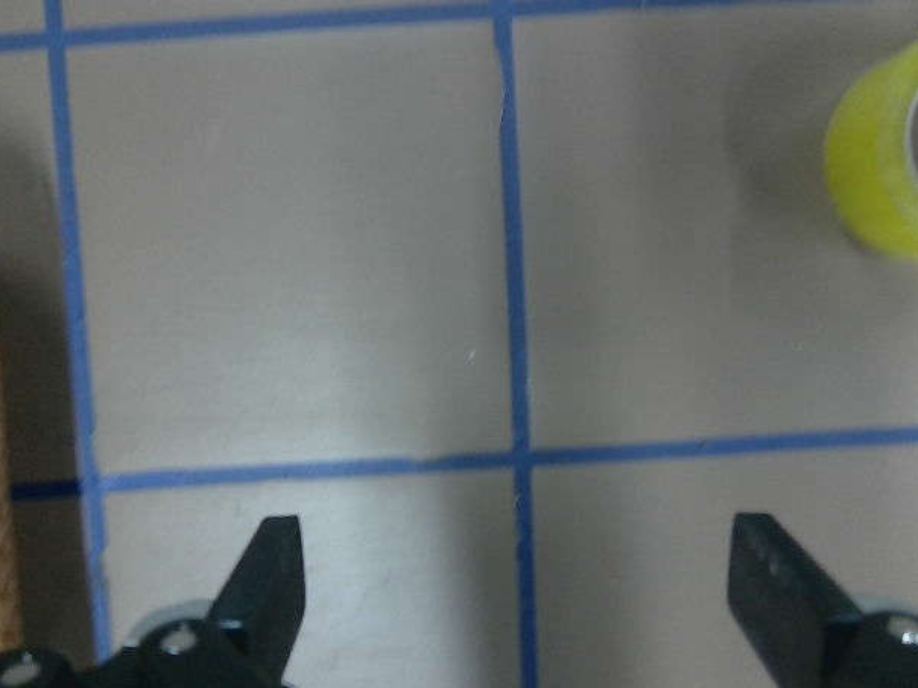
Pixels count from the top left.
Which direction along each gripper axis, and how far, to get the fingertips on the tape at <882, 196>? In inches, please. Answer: It's 7.4 in right, 3.1 in up and 8.3 in forward.
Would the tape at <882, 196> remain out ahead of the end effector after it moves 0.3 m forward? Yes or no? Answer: no
